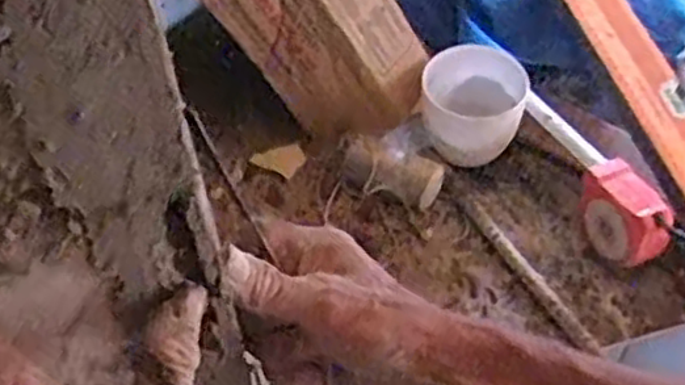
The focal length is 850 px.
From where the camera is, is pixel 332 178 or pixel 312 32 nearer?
pixel 312 32

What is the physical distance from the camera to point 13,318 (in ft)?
1.082

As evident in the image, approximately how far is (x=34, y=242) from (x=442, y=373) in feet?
0.643

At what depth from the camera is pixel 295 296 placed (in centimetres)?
38.2

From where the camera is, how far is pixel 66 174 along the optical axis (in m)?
0.275

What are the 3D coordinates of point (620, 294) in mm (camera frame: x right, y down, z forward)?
(235, 87, 712)

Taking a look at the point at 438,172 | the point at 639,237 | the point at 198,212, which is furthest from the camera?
the point at 438,172

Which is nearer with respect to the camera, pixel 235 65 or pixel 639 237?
pixel 639 237

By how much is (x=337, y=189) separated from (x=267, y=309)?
0.440 meters

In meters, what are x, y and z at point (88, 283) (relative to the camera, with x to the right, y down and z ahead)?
(-0.096, 0.034, 0.320)

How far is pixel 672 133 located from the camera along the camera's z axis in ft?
2.416

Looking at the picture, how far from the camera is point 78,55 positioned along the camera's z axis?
0.243m

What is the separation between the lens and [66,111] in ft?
0.840

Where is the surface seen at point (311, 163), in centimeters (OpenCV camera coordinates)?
(-3.0, -2.8, 81.4)

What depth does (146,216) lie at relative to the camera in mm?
304

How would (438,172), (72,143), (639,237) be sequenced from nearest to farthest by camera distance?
(72,143), (639,237), (438,172)

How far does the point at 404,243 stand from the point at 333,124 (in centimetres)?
13.0

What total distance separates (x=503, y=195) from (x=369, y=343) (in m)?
0.435

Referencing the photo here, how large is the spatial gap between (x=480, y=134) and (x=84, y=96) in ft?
1.839

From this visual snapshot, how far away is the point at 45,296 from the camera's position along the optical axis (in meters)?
0.319

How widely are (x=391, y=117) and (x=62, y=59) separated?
56.7 centimetres

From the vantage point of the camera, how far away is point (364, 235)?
811 mm
